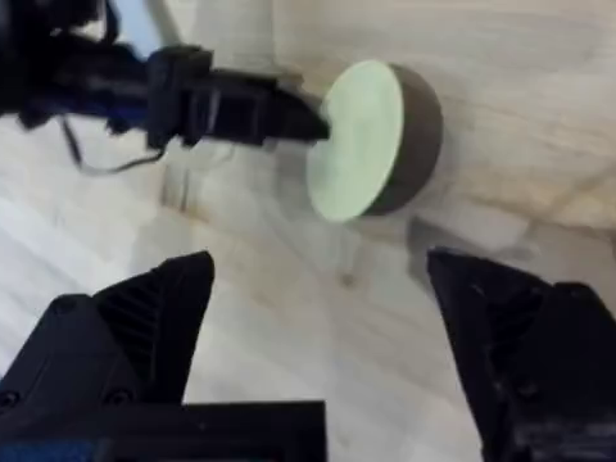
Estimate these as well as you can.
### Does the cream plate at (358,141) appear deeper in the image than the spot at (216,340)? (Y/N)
N.

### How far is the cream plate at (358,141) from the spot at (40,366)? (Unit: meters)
0.250 m.

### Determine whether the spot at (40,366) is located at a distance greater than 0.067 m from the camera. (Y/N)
Y.

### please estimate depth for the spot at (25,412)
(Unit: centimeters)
11.5 cm.

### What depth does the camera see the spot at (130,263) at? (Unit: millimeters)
535 mm.

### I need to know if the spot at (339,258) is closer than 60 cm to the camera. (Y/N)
Y.

